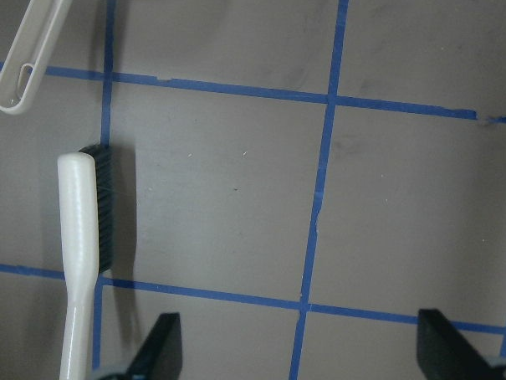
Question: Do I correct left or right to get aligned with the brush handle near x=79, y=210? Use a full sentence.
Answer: Horizontally, the brush handle near x=79, y=210 is offset from the gripper to the left.

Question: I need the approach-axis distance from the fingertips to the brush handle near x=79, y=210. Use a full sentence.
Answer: To be level with the brush handle near x=79, y=210, the gripper must still advance 23.2 cm.

